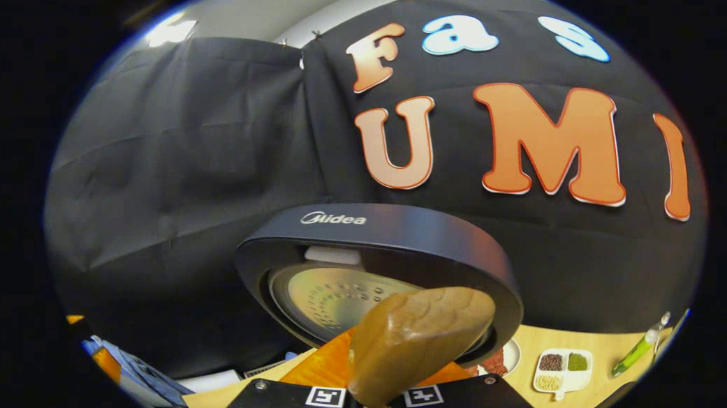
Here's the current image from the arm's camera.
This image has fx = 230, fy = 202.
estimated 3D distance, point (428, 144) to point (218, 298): 37.2 inches.
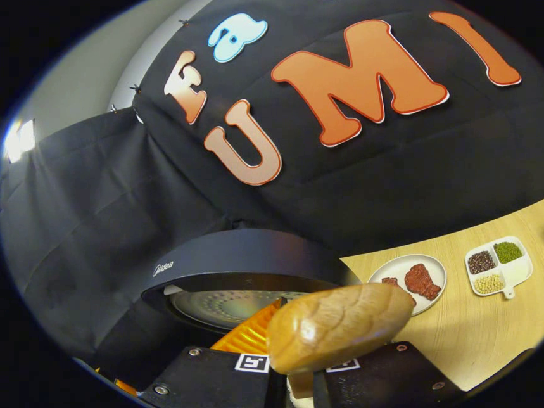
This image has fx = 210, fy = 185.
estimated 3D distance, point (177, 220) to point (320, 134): 29.7 inches.
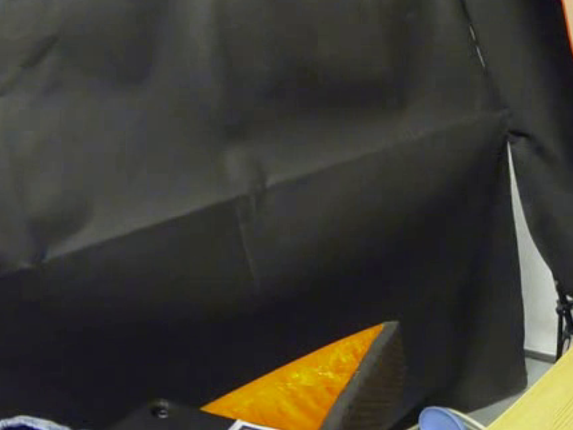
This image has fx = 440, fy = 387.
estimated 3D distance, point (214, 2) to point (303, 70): 8.1 inches.
